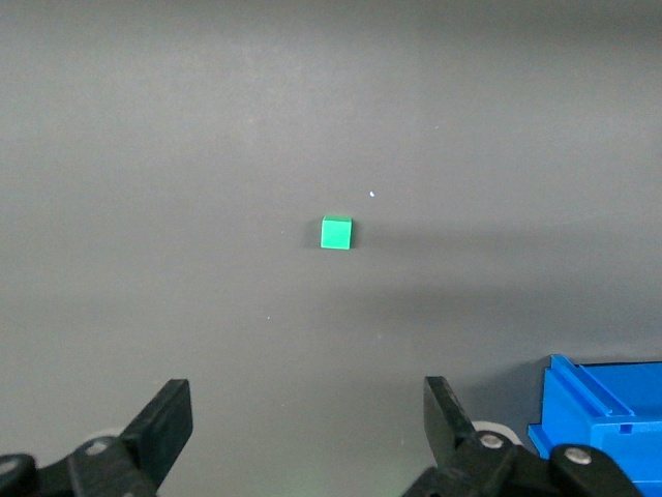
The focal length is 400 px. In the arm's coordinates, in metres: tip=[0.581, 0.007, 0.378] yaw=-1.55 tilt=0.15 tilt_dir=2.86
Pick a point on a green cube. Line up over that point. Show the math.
Green cube: pixel (336, 228)
Where the gripper would land: (337, 239)
Error right in the image ≈ -0.002 m
Error up in the image ≈ 0.014 m
Image right, in the arm's axes = (cos(yaw), sin(yaw)) = (cos(-1.55), sin(-1.55)) = (0.021, -1.000)
Image up, in the arm's axes = (-sin(yaw), cos(yaw)) = (1.000, 0.021)
Move = error right × image right + error up × image up = -0.002 × (0.021, -1.000) + 0.014 × (1.000, 0.021) = (0.014, 0.002) m
Target = tip + move = (0.581, 0.007) + (0.014, 0.002) = (0.595, 0.009) m
Length of the move = √(0.014² + 0.002²) = 0.014 m
Lined up to begin with (within 0.02 m)? 0.014 < 0.02, so yes
